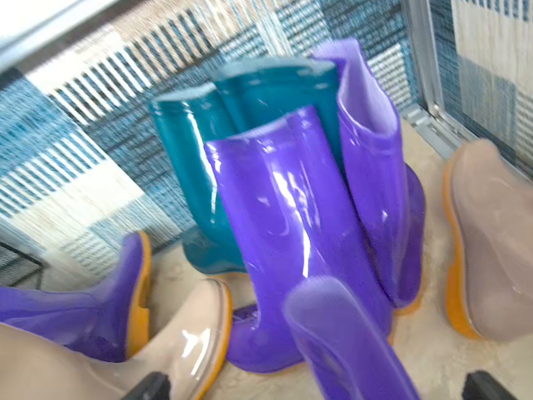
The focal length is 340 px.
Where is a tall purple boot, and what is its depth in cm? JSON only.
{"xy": [384, 183], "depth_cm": 24.9}
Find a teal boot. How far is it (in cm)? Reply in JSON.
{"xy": [200, 125], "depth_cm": 40.2}
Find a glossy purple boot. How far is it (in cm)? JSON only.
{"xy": [287, 204], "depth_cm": 34.9}
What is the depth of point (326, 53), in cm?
31.8
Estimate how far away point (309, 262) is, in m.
0.366
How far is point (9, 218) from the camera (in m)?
0.594
